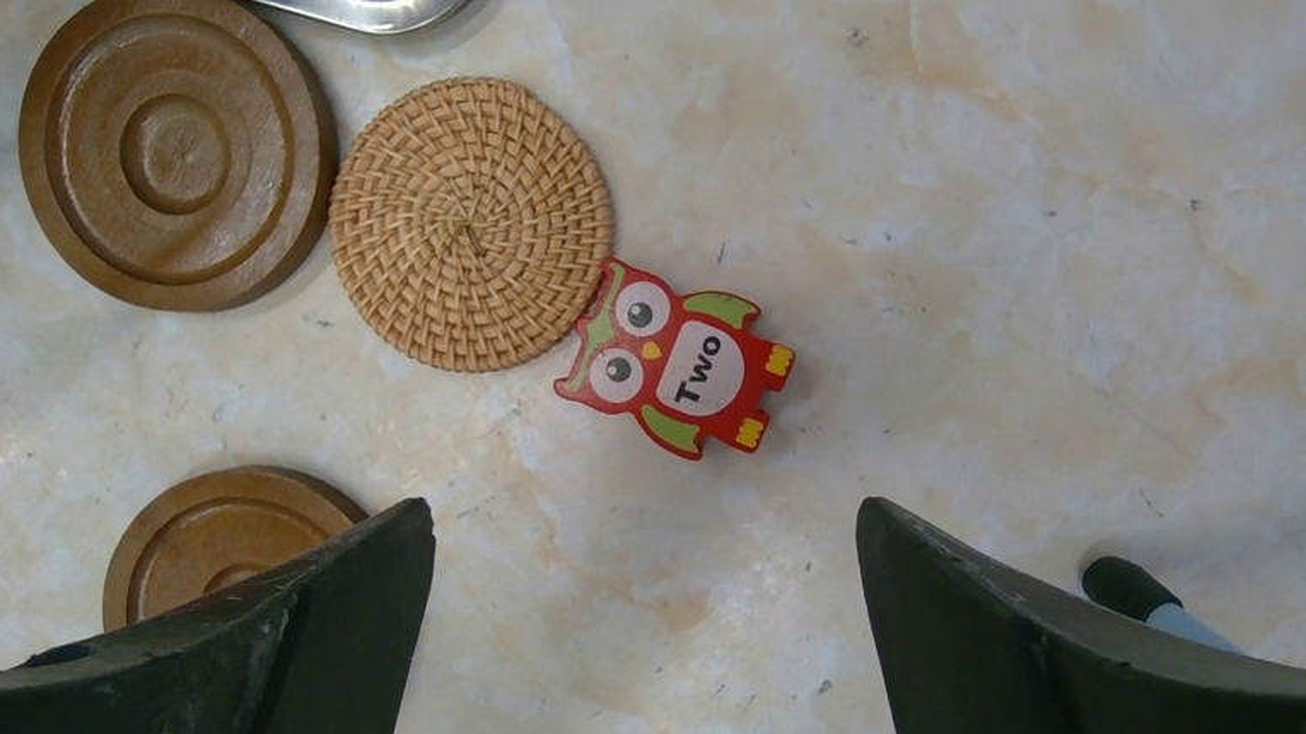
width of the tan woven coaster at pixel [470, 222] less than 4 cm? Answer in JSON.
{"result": false}
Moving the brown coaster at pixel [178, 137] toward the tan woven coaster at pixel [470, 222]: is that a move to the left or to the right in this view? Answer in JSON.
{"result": "right"}
